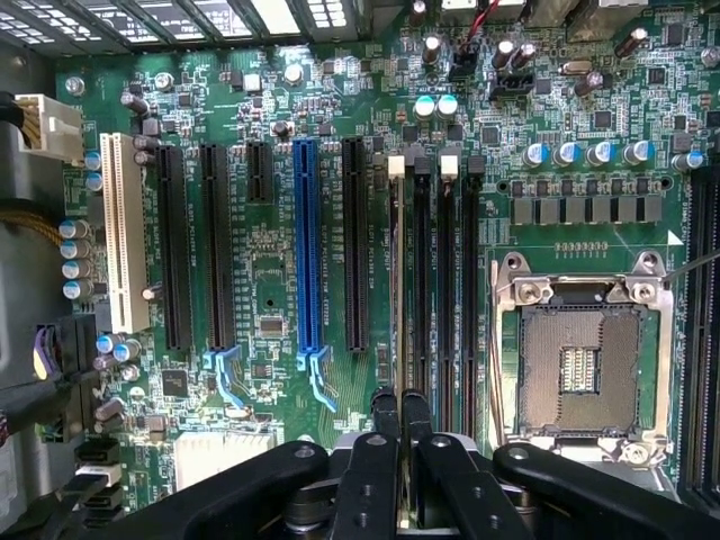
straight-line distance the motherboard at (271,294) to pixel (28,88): 14.0 centimeters
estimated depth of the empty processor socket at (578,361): 19.0 centimeters
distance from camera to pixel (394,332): 19.6 centimeters
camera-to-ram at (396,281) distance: 19.3 centimeters
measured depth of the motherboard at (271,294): 20.0 centimeters
